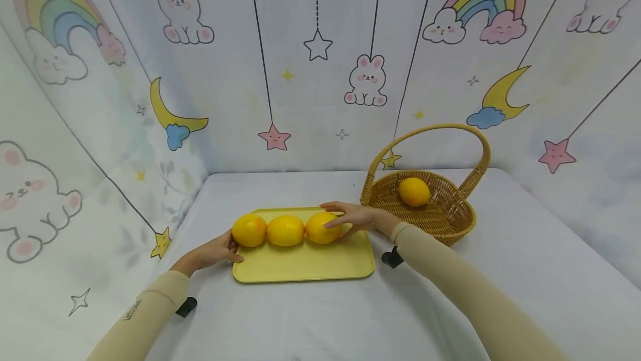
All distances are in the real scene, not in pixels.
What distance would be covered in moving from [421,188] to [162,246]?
662mm

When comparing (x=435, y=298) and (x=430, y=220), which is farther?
(x=430, y=220)

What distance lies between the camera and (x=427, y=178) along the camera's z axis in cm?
67.5

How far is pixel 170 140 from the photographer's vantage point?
0.617m

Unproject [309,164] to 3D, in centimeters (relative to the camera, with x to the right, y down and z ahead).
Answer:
(-3.3, -6.2, 81.8)

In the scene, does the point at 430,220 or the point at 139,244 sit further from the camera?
the point at 430,220

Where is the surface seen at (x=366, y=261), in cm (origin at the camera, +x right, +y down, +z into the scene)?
(10.6, 19.9, 52.1)

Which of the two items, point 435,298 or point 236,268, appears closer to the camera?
point 435,298

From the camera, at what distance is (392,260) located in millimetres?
456

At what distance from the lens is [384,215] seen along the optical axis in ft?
1.477

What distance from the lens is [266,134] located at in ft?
2.372

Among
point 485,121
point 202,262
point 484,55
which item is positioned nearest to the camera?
point 202,262

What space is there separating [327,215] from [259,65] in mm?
446

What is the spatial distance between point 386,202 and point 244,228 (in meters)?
0.393

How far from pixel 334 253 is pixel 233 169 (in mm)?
476

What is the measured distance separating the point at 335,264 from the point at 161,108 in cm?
59.7

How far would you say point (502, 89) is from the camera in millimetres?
646

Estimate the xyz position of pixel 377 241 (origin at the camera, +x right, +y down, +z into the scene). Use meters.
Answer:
(0.140, 0.162, 0.562)

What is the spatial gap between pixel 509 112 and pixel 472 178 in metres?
0.343

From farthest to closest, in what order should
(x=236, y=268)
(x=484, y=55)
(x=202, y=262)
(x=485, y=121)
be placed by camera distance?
(x=485, y=121), (x=484, y=55), (x=236, y=268), (x=202, y=262)

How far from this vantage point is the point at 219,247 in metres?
0.477

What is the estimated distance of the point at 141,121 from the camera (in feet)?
1.657

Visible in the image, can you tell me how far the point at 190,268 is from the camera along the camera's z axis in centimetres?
42.9
